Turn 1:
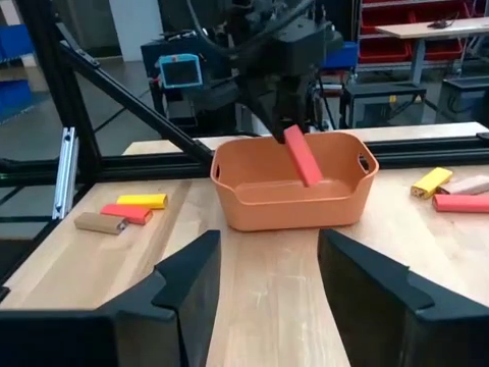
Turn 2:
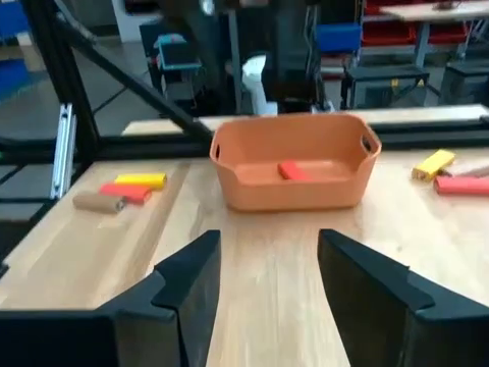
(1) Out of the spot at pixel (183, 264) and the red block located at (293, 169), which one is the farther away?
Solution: the red block located at (293, 169)
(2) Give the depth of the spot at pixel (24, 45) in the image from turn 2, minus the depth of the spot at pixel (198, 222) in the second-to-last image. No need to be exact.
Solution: 3566 mm
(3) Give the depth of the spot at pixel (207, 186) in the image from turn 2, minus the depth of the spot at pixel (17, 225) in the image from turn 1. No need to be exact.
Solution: -1528 mm
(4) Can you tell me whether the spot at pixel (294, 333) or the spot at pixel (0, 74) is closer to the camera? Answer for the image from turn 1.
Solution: the spot at pixel (294, 333)
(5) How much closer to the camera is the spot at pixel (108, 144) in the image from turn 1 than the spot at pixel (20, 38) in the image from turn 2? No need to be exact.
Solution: 988 mm
